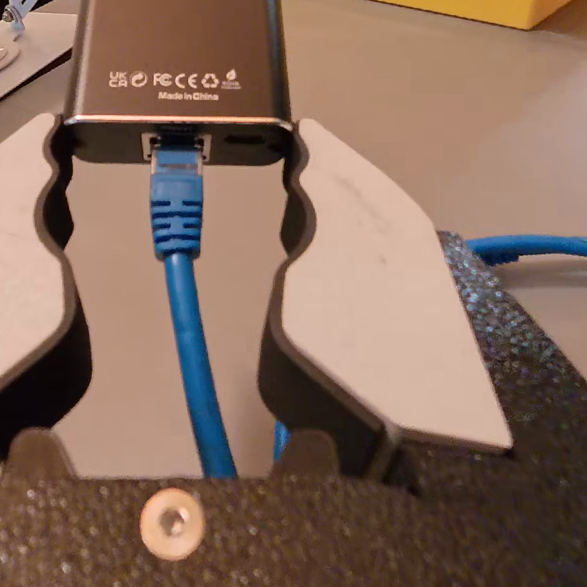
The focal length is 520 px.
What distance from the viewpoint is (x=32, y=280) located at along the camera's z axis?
0.244 ft

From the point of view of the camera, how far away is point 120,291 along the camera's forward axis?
0.240 m

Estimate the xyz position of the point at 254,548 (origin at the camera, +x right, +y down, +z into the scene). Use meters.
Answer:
(-0.005, 0.022, 0.055)

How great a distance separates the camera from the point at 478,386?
76 mm

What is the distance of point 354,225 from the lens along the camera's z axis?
0.095 metres

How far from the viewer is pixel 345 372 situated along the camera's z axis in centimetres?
7.4

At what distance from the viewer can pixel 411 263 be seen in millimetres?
90

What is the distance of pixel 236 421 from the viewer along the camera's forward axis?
7.91 inches

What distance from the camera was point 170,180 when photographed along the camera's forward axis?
11.0cm

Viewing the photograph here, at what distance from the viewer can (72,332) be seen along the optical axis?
0.071 metres
